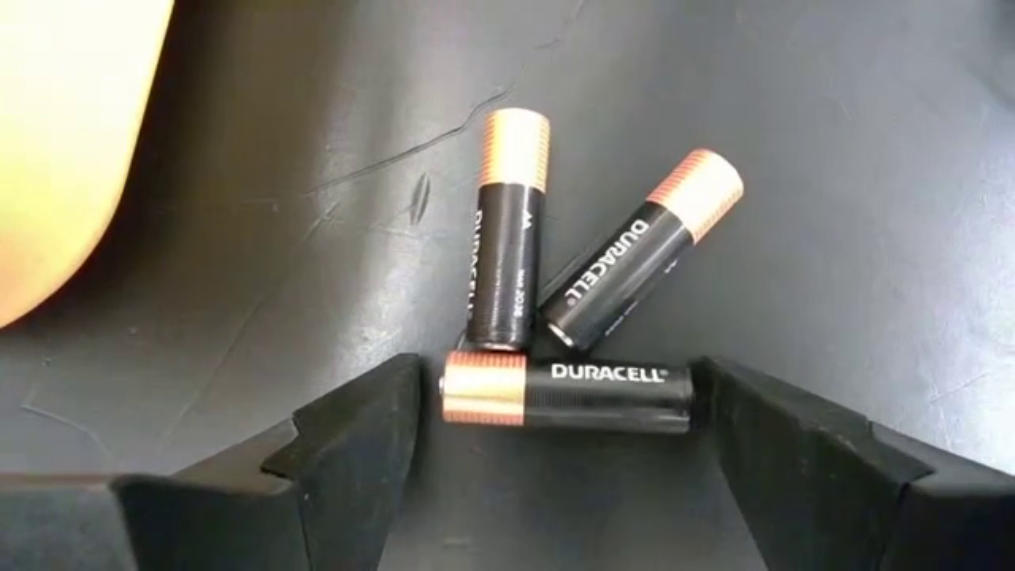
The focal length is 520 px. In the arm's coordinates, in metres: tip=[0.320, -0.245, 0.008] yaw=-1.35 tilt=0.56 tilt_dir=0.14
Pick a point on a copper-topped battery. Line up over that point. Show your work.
Copper-topped battery: pixel (516, 140)
Where the gripper would land: (559, 381)
Gap right in the picture ≈ -0.010 m
Gap up in the picture ≈ 0.049 m
Picture right, in the arm's axes = (cos(yaw), sin(yaw)) = (cos(-1.35), sin(-1.35)) = (0.219, -0.976)
Picture up, in the arm's axes = (-sin(yaw), cos(yaw)) = (0.976, 0.219)
Move = gap right × picture right + gap up × picture up = -0.010 × (0.219, -0.976) + 0.049 × (0.976, 0.219) = (0.046, 0.020) m
Goal = tip + move = (0.320, -0.245) + (0.046, 0.020) = (0.366, -0.225) m
Distance to move = √(0.046² + 0.020²) = 0.050 m
Lined up to begin with (within 0.02 m)? 0.050 ≥ 0.02, so no
